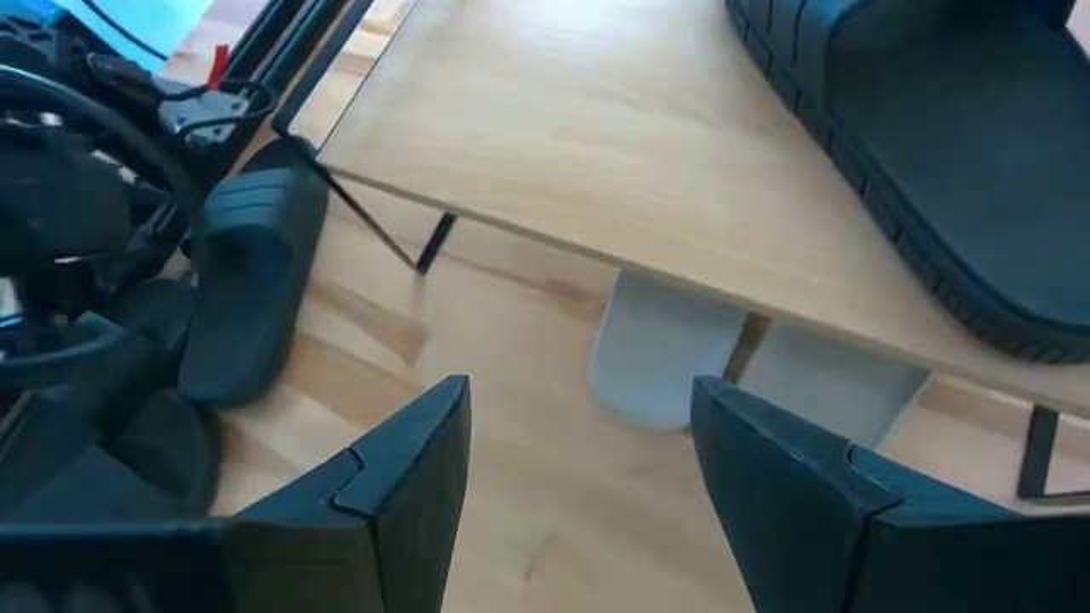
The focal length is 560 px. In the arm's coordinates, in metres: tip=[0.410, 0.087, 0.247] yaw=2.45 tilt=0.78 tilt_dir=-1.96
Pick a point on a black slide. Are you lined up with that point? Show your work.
Black slide: at (266, 205)
Spot straight below the gripper: (677, 483)
Gap right in the picture ≈ -0.293 m
Gap up in the picture ≈ 0.207 m
Picture right, in the arm's axes = (cos(yaw), sin(yaw)) = (cos(2.45), sin(2.45)) = (-0.770, 0.638)
Picture up, in the arm's axes = (-sin(yaw), cos(yaw)) = (-0.638, -0.770)
Move = gap right × picture right + gap up × picture up = -0.293 × (-0.770, 0.638) + 0.207 × (-0.638, -0.770) = (0.094, -0.346) m
Goal = tip + move = (0.410, 0.087) + (0.094, -0.346) = (0.504, -0.259) m
Distance to move = √(0.094² + (-0.346)²) = 0.359 m
Lined up (within 0.02 m)? 0.359 ≥ 0.02, so no
